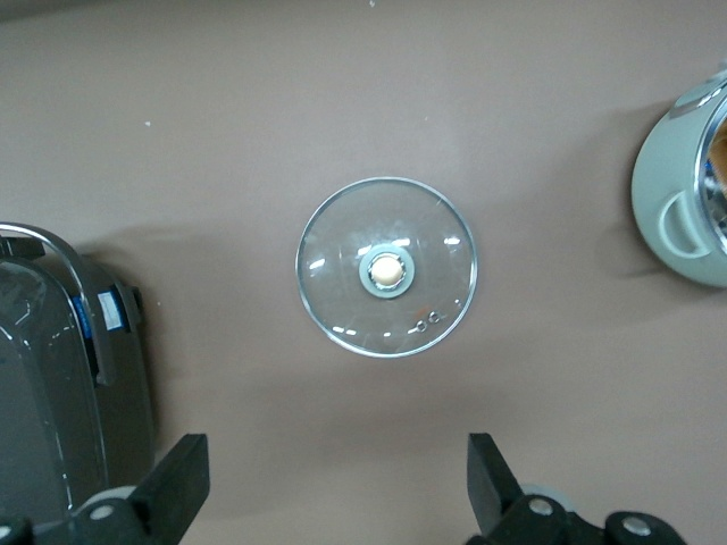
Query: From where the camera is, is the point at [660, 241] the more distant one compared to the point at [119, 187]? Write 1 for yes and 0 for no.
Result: 0
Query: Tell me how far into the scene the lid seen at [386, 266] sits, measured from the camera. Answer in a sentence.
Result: The camera is 21.0 in from the lid seen at [386, 266].
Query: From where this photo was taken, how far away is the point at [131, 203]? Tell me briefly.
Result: Around 23.7 in.
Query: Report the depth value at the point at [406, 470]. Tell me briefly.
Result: About 23.9 in from the camera.
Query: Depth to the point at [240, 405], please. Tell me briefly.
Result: Somewhere near 24.1 in.
